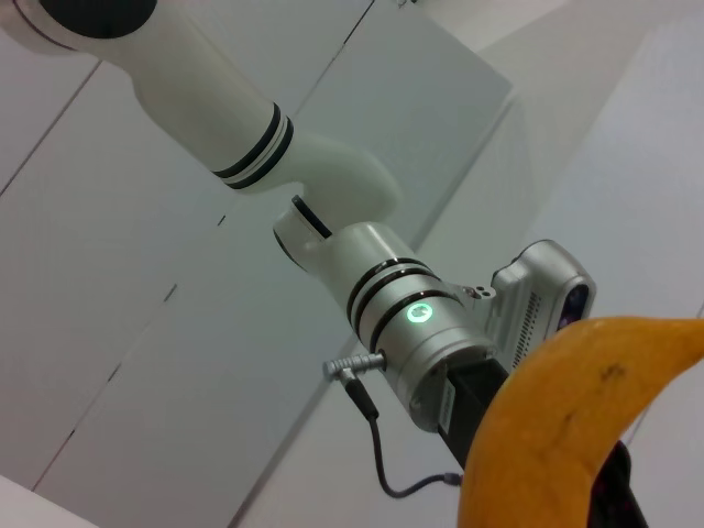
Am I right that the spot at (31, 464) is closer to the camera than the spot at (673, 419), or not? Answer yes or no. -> No.
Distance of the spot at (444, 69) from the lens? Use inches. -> Relative to the camera, the spot at (444, 69) sits at a depth of 54 inches.
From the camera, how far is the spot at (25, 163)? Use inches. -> The distance from the camera to the spot at (25, 163) is 44 inches.
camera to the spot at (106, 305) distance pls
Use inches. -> From the viewpoint of this photo, the spot at (106, 305) is 45 inches away.
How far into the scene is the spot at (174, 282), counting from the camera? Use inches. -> In camera coordinates, the spot at (174, 282) has a depth of 46 inches.
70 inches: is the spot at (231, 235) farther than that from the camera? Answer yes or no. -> No.
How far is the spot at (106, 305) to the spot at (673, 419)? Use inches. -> The estimated distance from the spot at (673, 419) to the spot at (106, 305) is 36 inches.
